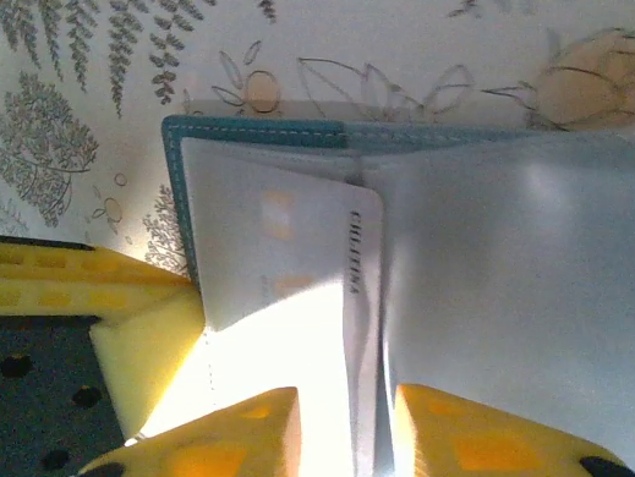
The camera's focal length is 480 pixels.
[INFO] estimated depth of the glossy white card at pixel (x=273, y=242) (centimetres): 11.6
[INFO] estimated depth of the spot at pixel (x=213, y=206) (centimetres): 12.5
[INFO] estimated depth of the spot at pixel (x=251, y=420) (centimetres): 7.7
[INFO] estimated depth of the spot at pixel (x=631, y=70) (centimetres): 7.3
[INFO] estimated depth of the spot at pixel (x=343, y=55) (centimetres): 10.1
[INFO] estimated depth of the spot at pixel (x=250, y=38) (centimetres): 11.3
